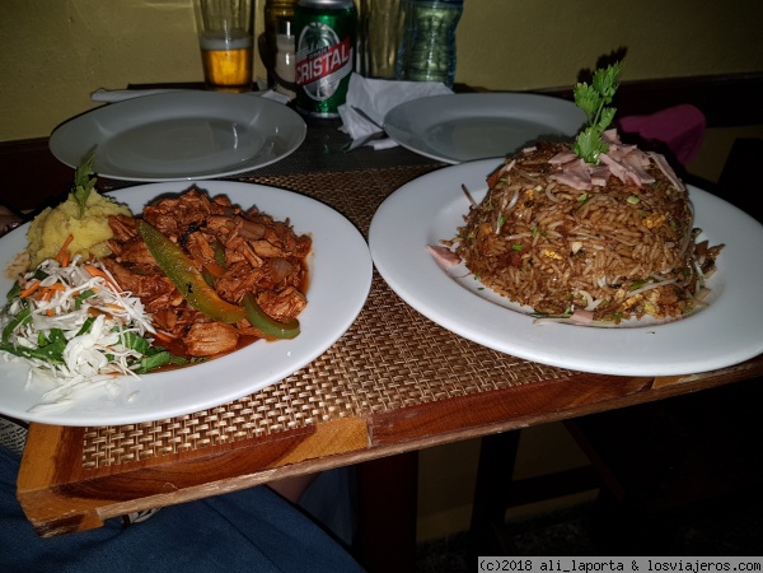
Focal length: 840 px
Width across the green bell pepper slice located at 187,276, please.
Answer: Around 1.8 cm.
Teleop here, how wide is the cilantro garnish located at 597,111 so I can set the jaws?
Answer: Around 2.9 cm.
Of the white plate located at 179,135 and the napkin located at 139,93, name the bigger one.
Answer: The white plate.
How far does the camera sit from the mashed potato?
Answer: Around 57.2 cm.
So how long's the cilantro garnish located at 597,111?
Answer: Around 7.1 cm.
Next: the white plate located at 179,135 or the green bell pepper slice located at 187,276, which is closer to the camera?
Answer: The green bell pepper slice.
